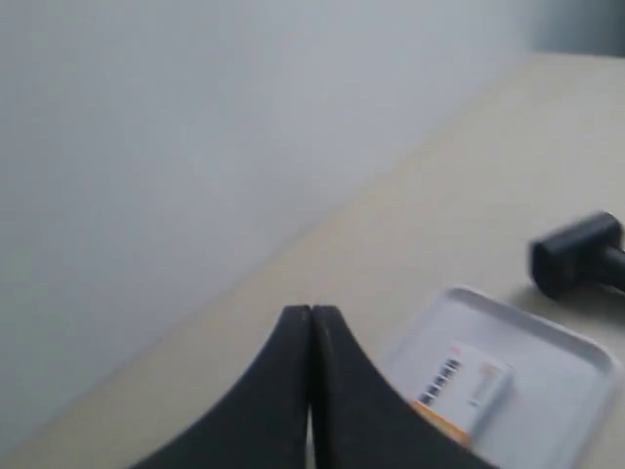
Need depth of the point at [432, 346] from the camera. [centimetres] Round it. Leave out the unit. 53
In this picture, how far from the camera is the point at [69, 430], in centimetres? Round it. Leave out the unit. 60
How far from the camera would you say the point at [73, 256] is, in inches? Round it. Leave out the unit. 23
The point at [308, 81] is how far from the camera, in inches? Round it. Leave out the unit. 27
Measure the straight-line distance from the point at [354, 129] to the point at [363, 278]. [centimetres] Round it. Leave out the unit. 26
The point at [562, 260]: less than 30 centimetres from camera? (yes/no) no
